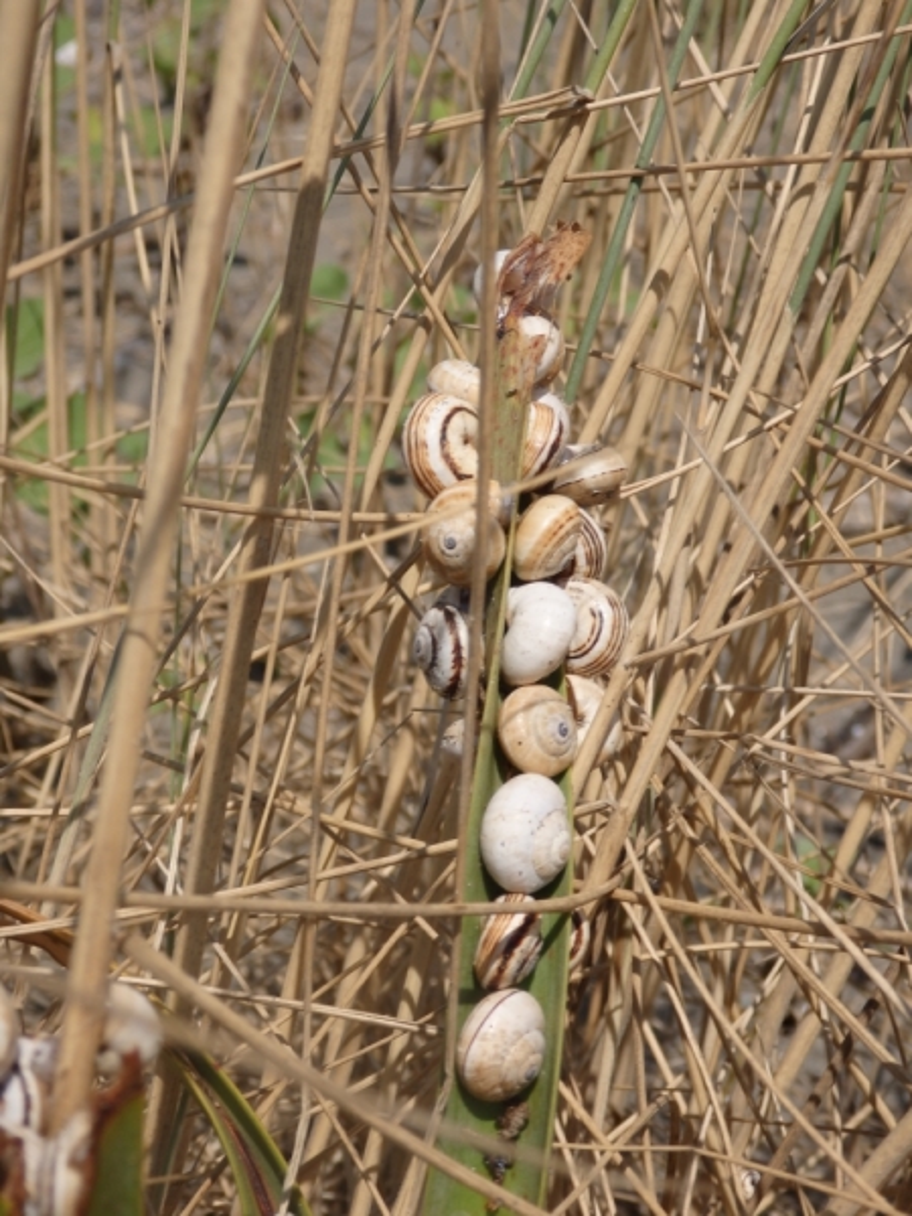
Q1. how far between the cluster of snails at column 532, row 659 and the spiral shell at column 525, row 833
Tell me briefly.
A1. 2.5 cm

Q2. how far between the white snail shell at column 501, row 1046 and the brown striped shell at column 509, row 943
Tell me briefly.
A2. 1.5 cm

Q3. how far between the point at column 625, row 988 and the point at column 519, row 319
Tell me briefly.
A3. 14.9 cm

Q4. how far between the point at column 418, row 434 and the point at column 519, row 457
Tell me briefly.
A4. 1.6 cm

